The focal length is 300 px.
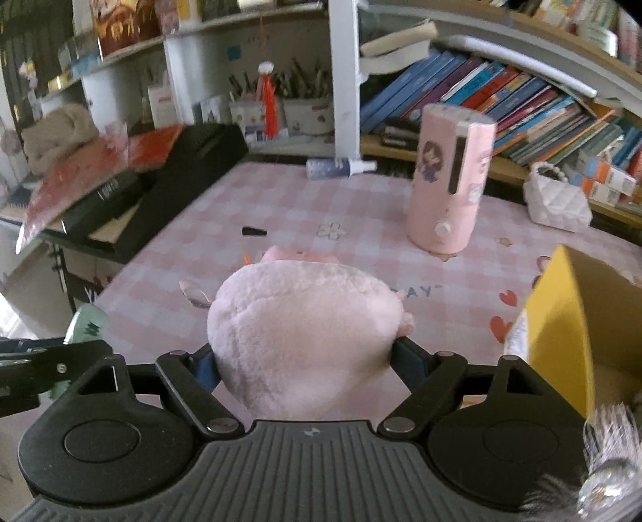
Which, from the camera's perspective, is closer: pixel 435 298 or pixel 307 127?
pixel 435 298

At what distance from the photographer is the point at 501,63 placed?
35.1 cm

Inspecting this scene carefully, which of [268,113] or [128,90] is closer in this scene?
[268,113]

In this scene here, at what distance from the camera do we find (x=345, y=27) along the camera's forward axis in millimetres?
341

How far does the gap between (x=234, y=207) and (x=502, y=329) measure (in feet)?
1.269

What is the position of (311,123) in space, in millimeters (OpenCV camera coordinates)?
(2, -323, 622)

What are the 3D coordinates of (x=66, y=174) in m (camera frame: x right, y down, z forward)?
(-0.606, -0.230, 0.534)

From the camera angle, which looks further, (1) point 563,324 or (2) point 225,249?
(2) point 225,249

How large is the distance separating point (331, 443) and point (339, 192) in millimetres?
425

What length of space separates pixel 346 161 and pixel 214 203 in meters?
0.222

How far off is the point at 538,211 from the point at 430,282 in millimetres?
256

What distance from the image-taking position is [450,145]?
0.249 meters

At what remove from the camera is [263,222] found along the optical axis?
0.399 meters

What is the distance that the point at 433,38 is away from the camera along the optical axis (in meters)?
0.358

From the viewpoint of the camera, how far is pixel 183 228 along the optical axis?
1.323ft

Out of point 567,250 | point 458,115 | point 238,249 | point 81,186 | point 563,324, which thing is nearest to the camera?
point 563,324

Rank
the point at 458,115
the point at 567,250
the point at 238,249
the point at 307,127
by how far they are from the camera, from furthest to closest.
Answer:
the point at 307,127 → the point at 238,249 → the point at 458,115 → the point at 567,250

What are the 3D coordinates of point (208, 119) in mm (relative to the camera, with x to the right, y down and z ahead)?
(-257, -371, 660)

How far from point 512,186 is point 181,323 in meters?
0.560

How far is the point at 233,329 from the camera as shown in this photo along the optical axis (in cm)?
9.7

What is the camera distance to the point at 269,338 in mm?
93

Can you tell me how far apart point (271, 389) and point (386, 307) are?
0.053m

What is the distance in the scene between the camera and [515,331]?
216 millimetres
